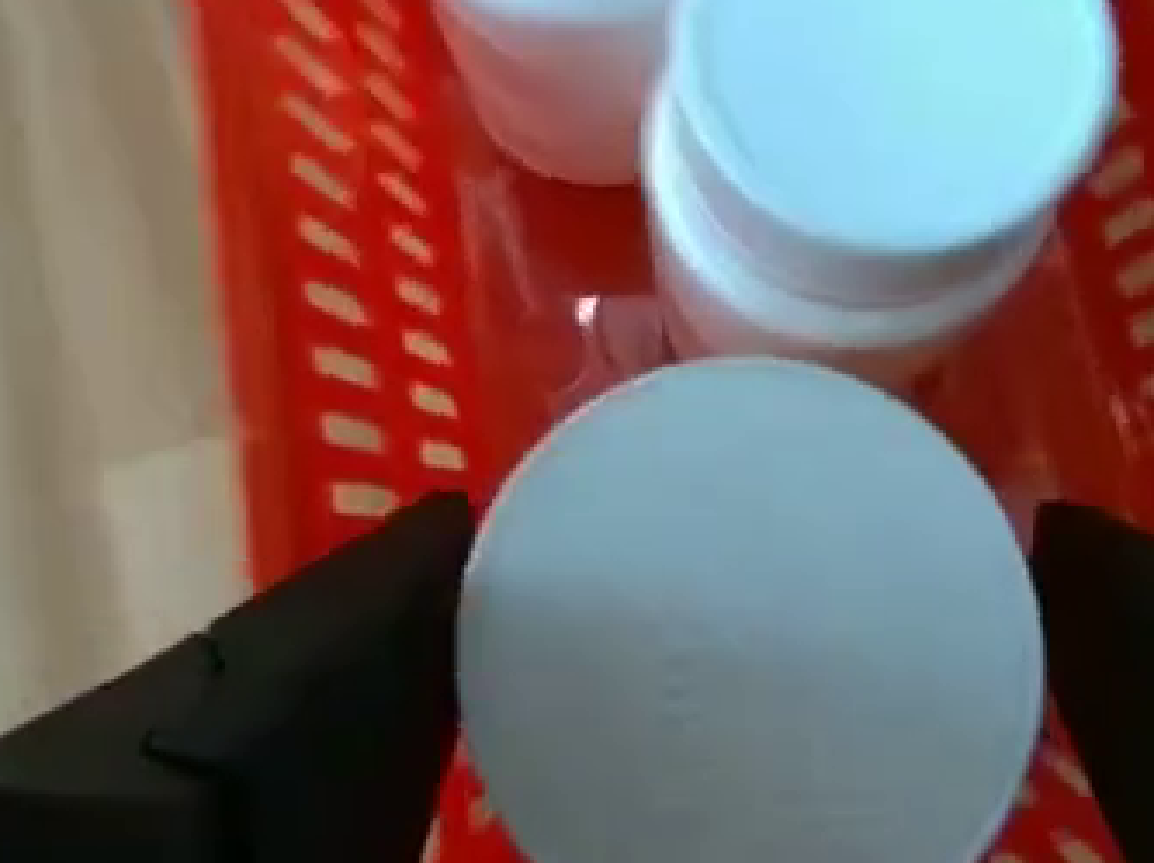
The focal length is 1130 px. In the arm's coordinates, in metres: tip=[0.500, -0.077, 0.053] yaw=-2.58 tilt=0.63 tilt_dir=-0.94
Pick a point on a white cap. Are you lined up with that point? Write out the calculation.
White cap: pixel (757, 684)
Going straight down, the gripper lands at: (773, 559)
Gap right in the image ≈ -0.002 m
Gap up in the image ≈ -0.012 m
Image right, in the arm's axes = (cos(yaw), sin(yaw)) = (cos(-2.58), sin(-2.58)) = (-0.846, -0.533)
Image up, in the arm's axes = (-sin(yaw), cos(yaw)) = (0.533, -0.846)
Move = gap right × image right + gap up × image up = -0.002 × (-0.846, -0.533) + (-0.012) × (0.533, -0.846) = (-0.005, 0.011) m
Goal = tip + move = (0.500, -0.077) + (-0.005, 0.011) = (0.495, -0.066) m
Length of the move = √((-0.005)² + 0.011²) = 0.012 m
Lined up (within 0.02 m)? 0.012 < 0.02, so yes
